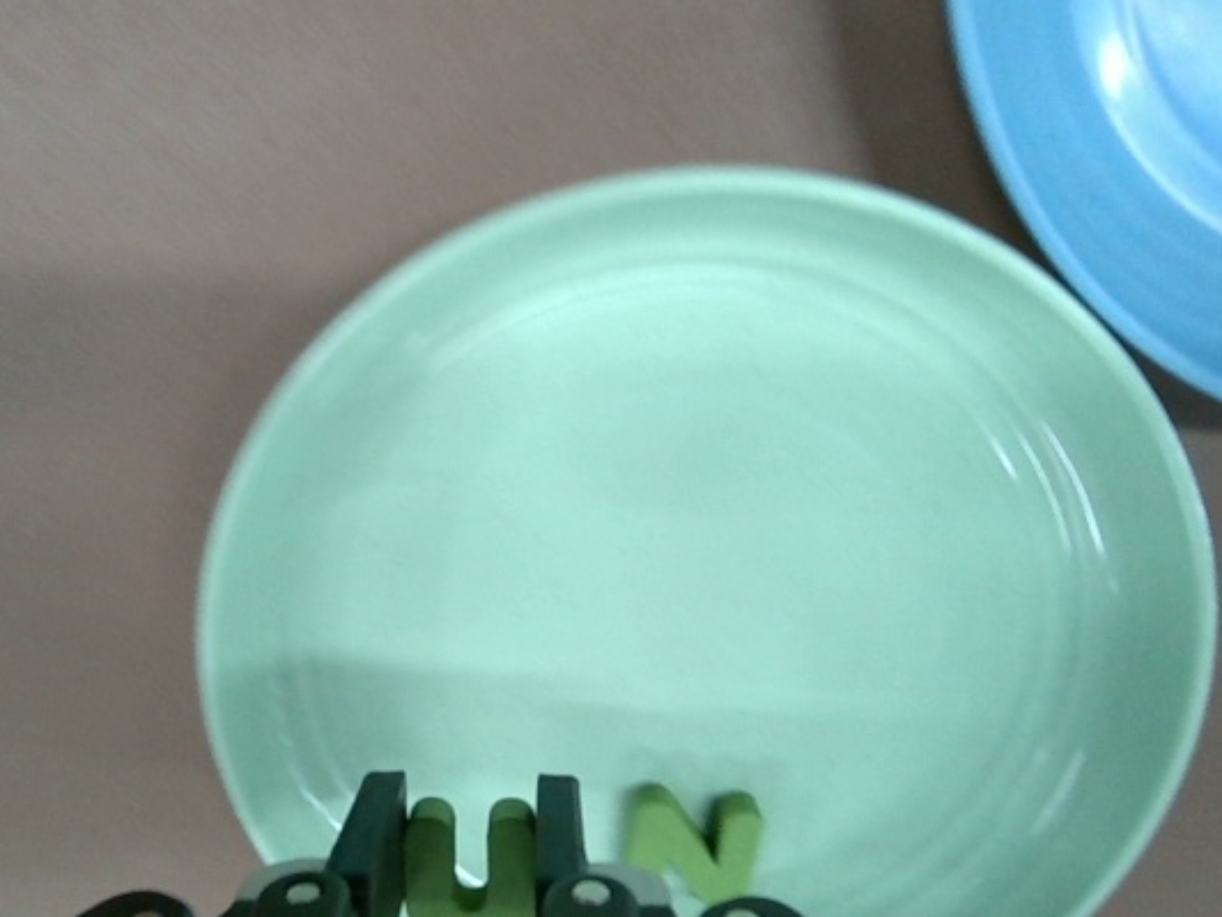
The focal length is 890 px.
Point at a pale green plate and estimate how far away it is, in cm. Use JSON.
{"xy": [708, 483], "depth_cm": 18.7}
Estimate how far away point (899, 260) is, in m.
0.155
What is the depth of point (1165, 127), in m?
0.158
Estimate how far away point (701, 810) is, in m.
0.209
